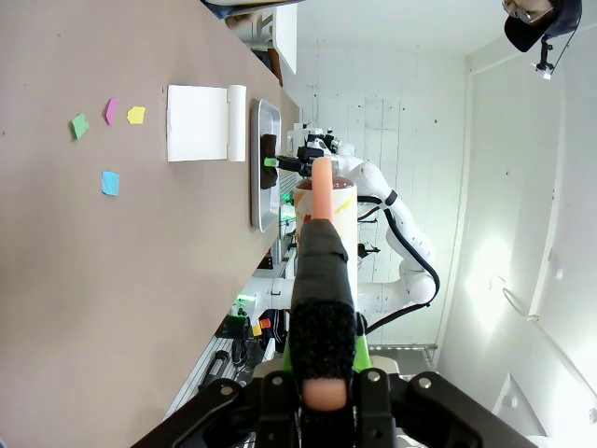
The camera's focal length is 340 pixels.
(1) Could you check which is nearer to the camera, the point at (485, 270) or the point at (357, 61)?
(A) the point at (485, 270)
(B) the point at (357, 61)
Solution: A
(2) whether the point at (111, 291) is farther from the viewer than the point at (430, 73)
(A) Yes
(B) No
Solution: B
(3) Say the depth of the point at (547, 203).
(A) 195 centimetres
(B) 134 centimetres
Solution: A
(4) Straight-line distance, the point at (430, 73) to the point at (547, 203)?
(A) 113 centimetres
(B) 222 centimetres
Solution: B
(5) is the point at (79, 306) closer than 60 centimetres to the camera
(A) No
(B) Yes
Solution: B
